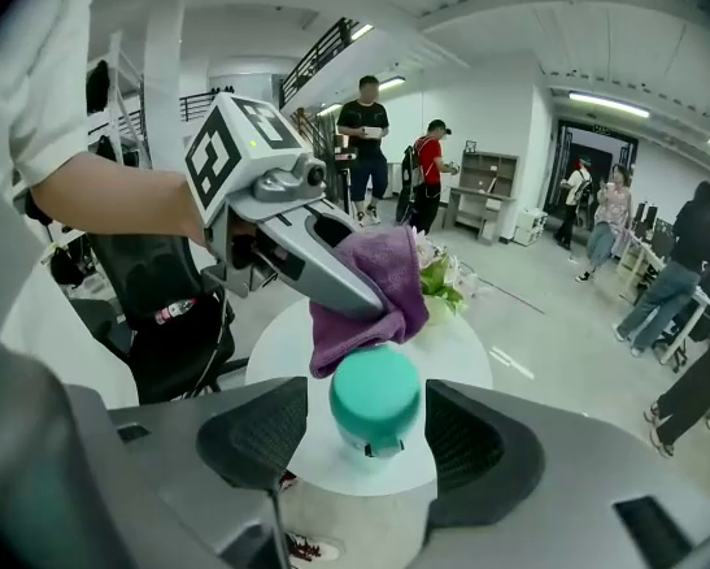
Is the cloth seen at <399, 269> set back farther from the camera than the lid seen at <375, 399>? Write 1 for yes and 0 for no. 1
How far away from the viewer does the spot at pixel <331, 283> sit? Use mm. Around 128 millimetres.
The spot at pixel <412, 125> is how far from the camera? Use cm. Depth: 293.9 centimetres.
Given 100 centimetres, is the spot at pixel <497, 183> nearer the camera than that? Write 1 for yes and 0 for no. 0
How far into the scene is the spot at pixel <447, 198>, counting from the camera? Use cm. I'd estimate 293.2 centimetres.
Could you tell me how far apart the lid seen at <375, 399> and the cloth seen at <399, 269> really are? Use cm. That's roughly 8.8 centimetres.
